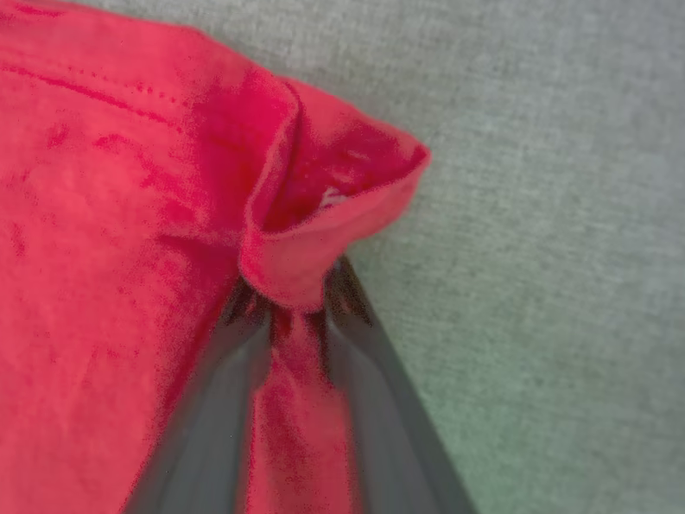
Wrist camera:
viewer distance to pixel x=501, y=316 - 8.9 cm.
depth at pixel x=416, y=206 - 8.4 cm.
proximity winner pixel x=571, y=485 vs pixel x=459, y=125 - Pixel x=459, y=125.
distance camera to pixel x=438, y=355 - 8.9 cm.
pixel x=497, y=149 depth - 8.2 cm.
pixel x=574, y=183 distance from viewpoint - 8.5 cm.
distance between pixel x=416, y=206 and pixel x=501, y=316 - 2.8 cm.
